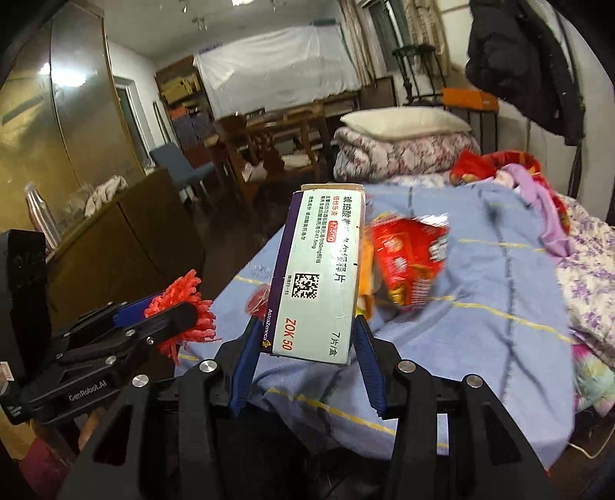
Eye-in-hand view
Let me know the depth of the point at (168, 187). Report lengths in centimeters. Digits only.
107.0

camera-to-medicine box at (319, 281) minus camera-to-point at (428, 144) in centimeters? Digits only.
-85.6

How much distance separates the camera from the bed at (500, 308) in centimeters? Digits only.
20.2

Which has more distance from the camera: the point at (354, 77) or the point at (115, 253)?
point at (354, 77)

